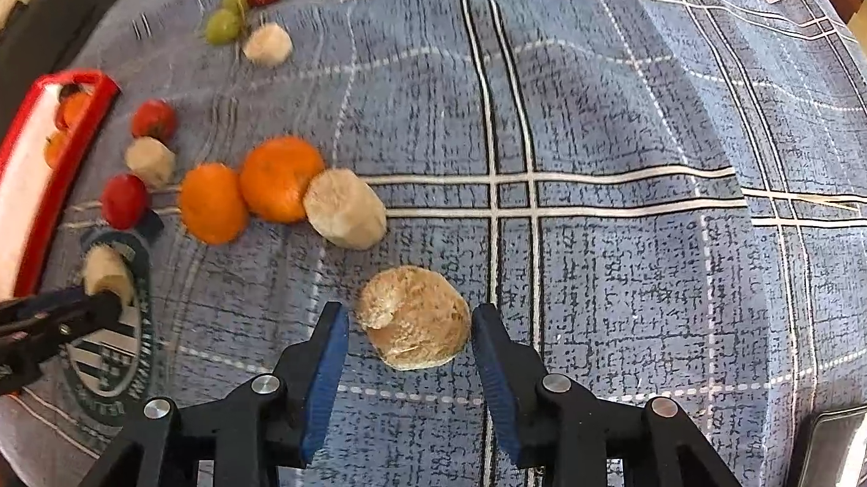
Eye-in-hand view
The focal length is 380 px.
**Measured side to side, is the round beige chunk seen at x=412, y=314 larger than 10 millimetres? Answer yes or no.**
yes

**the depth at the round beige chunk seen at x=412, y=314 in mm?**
roughly 105 millimetres

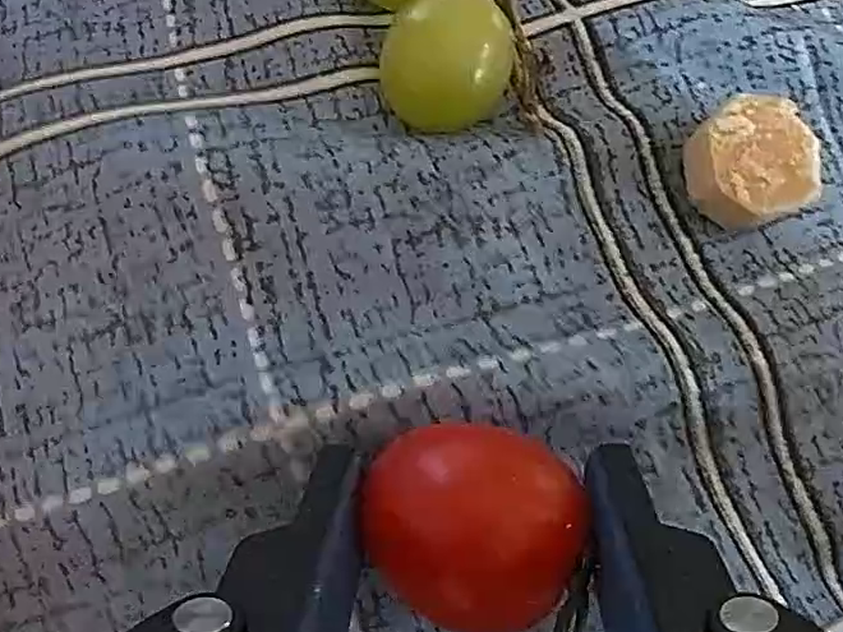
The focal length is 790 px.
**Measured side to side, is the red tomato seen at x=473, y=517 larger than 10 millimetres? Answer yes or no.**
yes

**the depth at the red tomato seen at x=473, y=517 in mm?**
roughly 103 millimetres

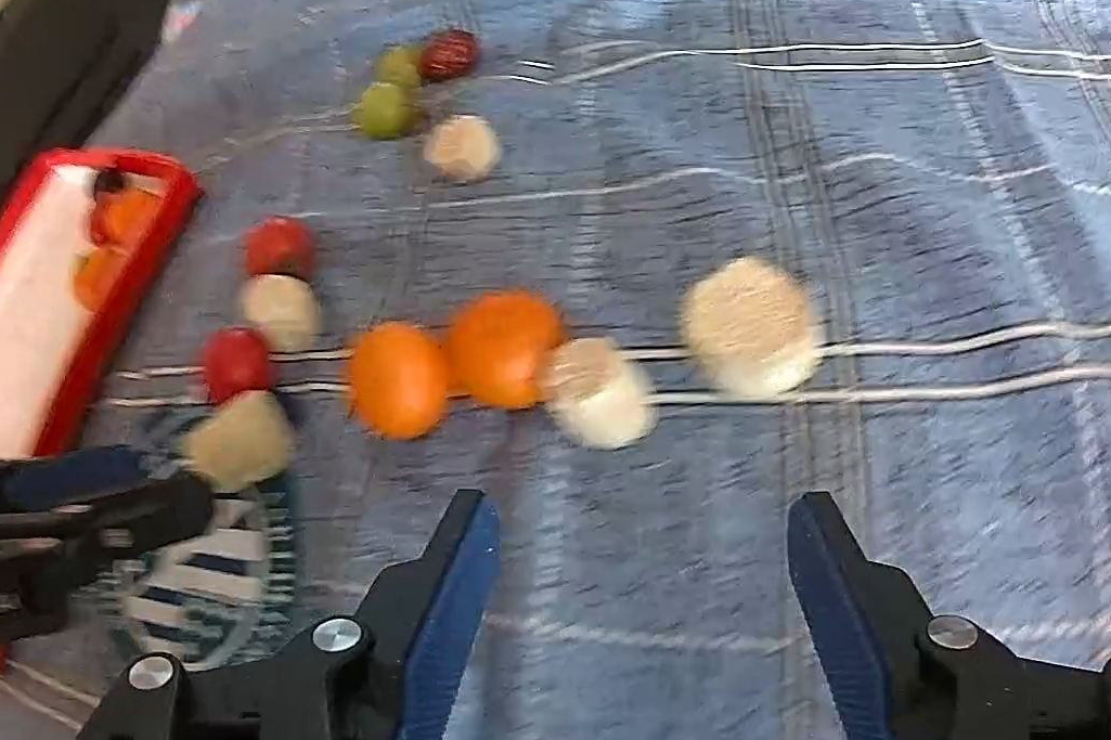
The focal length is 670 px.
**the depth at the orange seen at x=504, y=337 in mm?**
roughly 190 millimetres

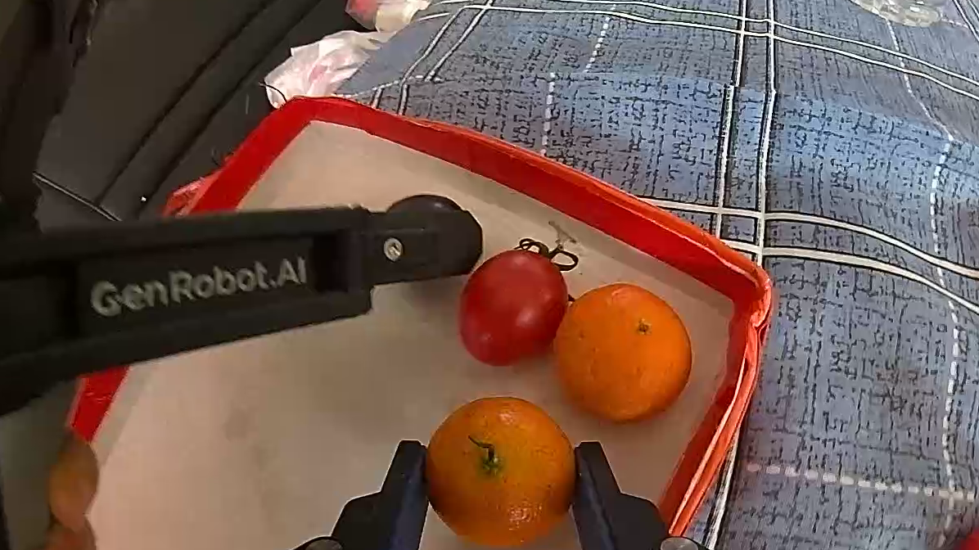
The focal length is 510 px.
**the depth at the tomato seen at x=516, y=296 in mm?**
roughly 132 millimetres

